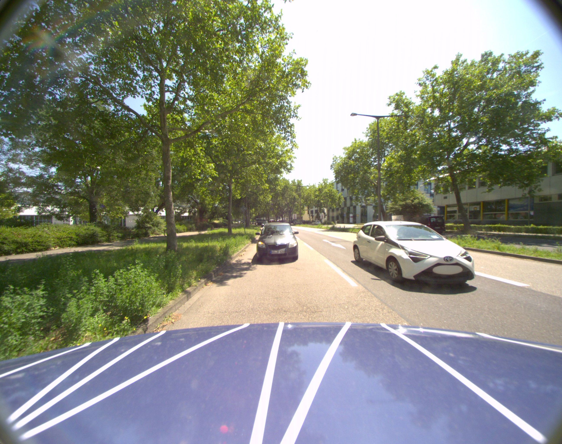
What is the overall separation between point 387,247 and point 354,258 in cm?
200

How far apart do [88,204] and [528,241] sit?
37.3 meters

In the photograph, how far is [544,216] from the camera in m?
21.3

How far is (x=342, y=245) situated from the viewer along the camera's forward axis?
1331 cm

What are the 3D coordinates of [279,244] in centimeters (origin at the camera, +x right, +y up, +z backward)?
(-9, -80, -764)

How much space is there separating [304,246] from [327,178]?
6357cm

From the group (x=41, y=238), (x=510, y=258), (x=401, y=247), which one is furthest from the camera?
(x=41, y=238)

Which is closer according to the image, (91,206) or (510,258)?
(510,258)

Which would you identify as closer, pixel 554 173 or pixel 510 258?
pixel 510 258

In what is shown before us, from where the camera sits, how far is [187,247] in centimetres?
1128

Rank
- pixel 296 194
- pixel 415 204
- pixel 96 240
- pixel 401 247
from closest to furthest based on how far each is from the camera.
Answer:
pixel 401 247
pixel 96 240
pixel 415 204
pixel 296 194

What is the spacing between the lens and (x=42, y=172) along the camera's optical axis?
52.6 ft

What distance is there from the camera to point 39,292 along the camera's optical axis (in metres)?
3.62

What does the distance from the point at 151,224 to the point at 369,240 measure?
21453 mm

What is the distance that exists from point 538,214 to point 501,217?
13.7ft

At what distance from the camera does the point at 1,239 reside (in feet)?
28.1

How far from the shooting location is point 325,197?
203ft

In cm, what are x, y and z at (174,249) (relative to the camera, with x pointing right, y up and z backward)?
(-449, -107, -828)

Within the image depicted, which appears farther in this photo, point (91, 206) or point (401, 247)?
point (91, 206)

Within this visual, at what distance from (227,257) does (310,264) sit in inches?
128

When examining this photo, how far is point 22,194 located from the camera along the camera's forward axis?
54.3ft

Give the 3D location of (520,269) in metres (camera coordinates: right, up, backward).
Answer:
(7.63, -1.45, -6.32)

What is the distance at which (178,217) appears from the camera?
43.0 meters
